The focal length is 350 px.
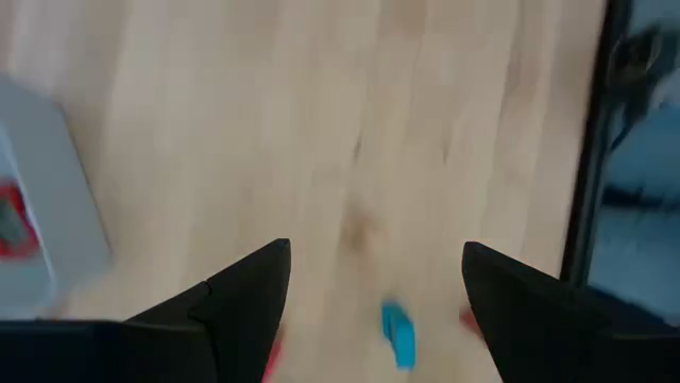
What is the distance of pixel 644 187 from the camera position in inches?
14.39

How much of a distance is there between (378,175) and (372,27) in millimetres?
148

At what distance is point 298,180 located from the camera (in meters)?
0.334

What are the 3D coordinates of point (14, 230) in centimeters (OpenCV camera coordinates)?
(-28.7, 3.1, 29.8)

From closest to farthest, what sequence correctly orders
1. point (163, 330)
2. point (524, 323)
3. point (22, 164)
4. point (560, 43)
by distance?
point (163, 330) < point (524, 323) < point (22, 164) < point (560, 43)

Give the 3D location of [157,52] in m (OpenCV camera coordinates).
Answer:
(-0.176, -0.135, 0.324)

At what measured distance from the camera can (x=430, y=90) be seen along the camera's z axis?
348mm

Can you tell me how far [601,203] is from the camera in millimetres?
358

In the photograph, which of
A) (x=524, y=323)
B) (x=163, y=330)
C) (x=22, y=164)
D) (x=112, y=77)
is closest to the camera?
(x=163, y=330)

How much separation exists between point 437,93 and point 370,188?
11.9 cm

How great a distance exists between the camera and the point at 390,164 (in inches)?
13.48

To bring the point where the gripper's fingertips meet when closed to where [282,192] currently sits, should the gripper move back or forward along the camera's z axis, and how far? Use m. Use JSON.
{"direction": "forward", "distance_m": 0.223}

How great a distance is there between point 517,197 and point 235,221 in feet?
0.937

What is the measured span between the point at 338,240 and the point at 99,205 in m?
0.226

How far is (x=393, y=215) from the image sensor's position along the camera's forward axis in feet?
1.121

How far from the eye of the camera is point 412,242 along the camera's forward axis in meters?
0.343

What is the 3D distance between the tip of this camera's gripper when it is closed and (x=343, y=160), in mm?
235

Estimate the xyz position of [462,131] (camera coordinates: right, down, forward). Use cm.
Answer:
(12.2, -6.5, 35.0)

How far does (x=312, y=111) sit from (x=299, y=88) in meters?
0.026

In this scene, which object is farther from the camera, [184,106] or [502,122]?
[502,122]

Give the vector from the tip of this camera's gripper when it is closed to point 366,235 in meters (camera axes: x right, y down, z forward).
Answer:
(0.012, 0.021, 0.229)

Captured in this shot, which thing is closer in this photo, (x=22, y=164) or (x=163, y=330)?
(x=163, y=330)

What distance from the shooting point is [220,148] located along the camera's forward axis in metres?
0.328

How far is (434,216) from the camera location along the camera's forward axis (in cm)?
34.6

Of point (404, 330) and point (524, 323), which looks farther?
point (404, 330)

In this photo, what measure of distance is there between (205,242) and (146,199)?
0.068 meters

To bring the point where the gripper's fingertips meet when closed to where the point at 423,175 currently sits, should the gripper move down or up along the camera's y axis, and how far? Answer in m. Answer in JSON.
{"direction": "up", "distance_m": 0.039}
